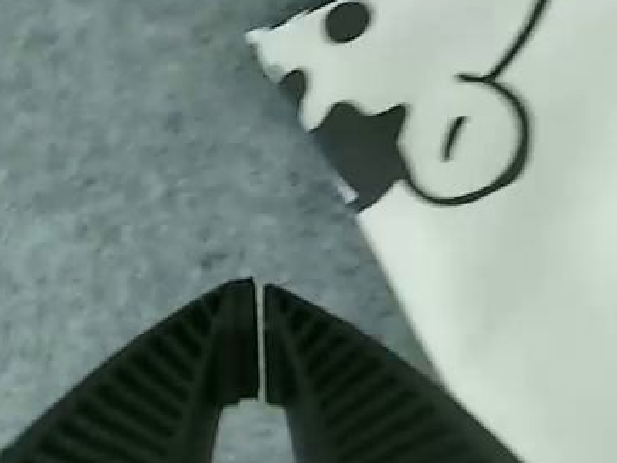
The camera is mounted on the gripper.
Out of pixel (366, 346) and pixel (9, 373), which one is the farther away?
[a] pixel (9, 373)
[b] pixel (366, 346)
a
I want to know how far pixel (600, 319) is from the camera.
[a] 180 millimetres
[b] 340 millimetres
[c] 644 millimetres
a
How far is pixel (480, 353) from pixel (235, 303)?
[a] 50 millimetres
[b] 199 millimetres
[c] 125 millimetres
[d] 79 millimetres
d
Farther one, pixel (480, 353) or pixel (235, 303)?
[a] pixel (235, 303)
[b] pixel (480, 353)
b
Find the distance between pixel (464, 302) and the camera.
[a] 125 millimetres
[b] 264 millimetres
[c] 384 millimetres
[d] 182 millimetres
d
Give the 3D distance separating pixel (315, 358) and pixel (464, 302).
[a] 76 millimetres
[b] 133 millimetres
a
